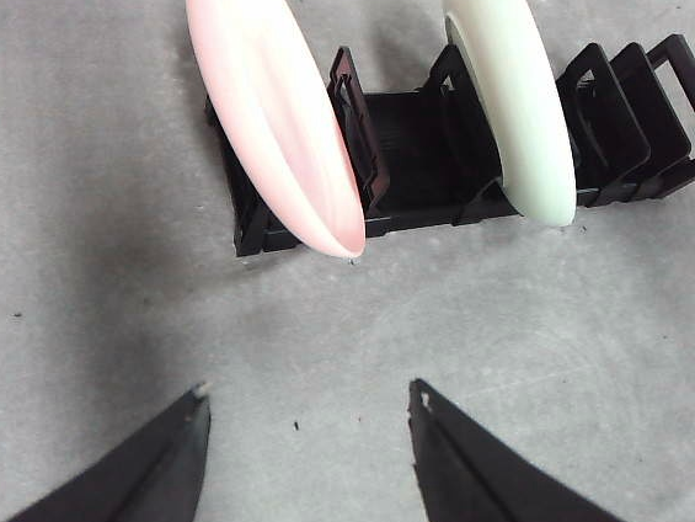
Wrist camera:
Question: Which is closer to your fingertips, the green plate seen at (516, 91) or the rack seen at (424, 142)?
Answer: Nearer: the green plate

Question: Align with the pink plate seen at (277, 105): left or right?
Answer: My answer: left.

Question: Measured only along the gripper's pointing direction, how far away from the fingertips is the pink plate seen at (277, 105)?
Answer: Approximately 23.8 centimetres.

